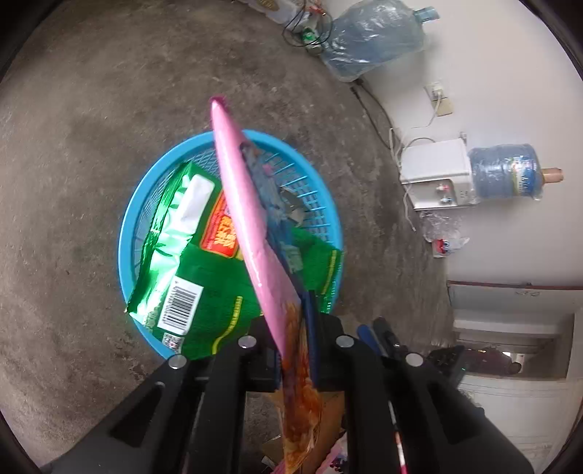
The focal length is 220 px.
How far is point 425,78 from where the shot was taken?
63.3 cm

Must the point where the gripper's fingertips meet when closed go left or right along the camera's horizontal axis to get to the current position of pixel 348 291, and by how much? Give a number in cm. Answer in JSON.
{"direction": "right", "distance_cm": 17.2}

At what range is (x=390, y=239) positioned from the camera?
2.843 feet

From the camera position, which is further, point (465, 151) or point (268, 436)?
point (465, 151)

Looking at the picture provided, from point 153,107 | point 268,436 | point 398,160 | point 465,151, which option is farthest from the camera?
point 398,160

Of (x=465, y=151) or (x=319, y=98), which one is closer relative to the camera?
(x=319, y=98)

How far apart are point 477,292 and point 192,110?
99.14 inches

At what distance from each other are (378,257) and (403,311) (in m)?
0.442

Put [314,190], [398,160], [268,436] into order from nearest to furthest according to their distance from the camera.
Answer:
[314,190]
[268,436]
[398,160]

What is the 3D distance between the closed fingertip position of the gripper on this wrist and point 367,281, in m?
0.670

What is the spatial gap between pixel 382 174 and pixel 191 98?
749 mm

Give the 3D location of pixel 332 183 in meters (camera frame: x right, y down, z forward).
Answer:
(0.116, -0.174, 0.612)

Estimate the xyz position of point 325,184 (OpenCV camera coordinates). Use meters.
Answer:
(0.091, -0.166, 0.591)

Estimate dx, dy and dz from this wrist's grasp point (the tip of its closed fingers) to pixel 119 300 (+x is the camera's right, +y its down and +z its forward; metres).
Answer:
(-0.280, 0.055, 0.147)

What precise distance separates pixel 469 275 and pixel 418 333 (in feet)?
3.024

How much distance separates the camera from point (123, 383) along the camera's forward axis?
261 millimetres

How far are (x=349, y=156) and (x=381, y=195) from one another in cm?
23.3

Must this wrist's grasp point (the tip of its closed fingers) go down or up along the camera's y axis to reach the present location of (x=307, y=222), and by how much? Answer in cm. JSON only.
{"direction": "up", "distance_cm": 6.3}

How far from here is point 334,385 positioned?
0.215 ft

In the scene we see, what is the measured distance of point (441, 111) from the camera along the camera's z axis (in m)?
0.731

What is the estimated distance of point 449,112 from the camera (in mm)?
709

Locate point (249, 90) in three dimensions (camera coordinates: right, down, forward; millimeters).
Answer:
(-99, -358, 424)

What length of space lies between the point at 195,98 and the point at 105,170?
0.731ft

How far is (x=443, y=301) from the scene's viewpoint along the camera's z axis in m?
1.765

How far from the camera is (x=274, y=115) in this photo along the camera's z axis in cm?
47.4

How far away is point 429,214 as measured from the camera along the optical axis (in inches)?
43.88

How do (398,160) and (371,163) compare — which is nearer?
(371,163)
